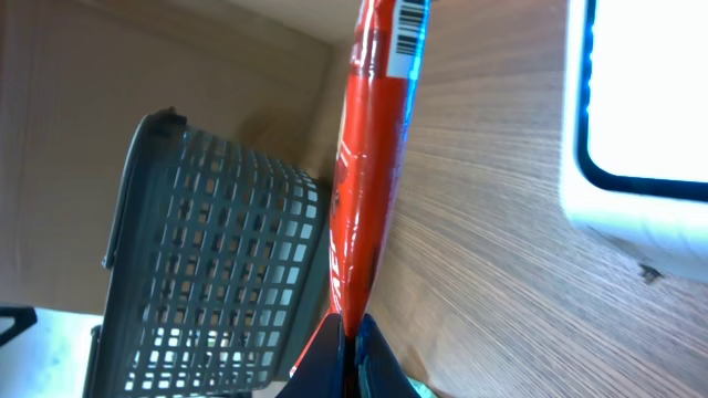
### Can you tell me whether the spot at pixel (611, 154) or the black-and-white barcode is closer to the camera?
the black-and-white barcode

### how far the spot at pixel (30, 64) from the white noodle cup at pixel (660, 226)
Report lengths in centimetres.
no white noodle cup visible

